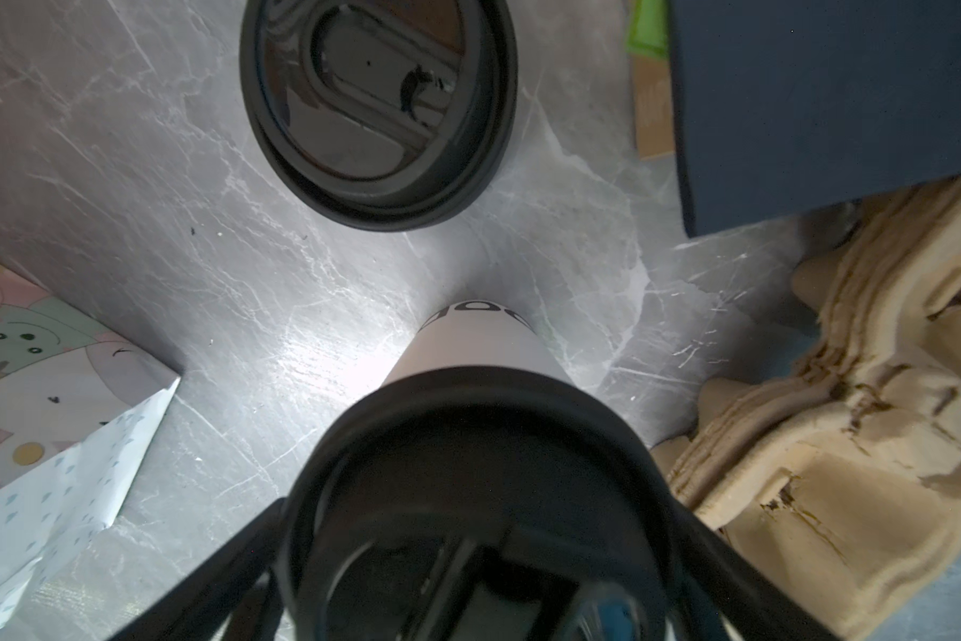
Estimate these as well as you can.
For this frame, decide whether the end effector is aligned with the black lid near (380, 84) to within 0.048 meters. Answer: No
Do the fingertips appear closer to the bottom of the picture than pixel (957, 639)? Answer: No
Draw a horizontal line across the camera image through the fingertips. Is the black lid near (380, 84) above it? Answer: Yes
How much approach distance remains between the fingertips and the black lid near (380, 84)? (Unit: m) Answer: About 0.056 meters
